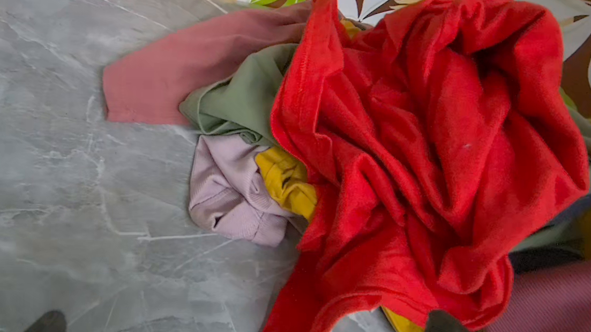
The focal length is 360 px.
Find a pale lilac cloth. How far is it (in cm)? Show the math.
Pixel: (231, 196)
Edges: (232, 238), (253, 145)
Apparent span = √((253 - 232)² + (238 - 145)²) = 95 px
Actual span ≈ 7.6 cm
Depth = focal length · actual span / apparent span = 360 · 7.6 / 95 = 28.8 cm
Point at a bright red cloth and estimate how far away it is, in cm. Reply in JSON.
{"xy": [427, 157], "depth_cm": 22.4}
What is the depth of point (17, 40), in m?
0.312
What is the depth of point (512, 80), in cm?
22.3
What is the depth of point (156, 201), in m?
0.277
